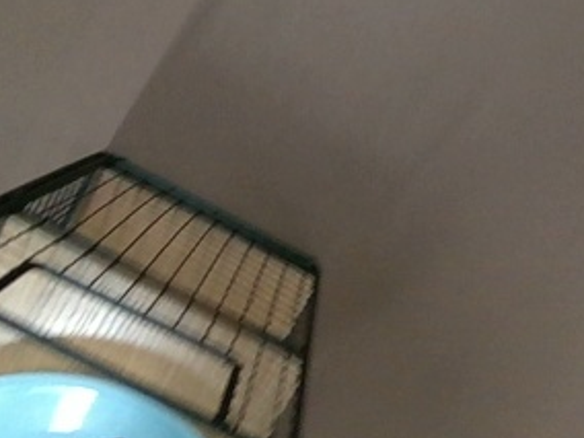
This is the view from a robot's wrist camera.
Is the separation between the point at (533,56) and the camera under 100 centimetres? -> Yep
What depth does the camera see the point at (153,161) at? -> About 52.8 centimetres
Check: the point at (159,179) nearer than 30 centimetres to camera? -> Nope
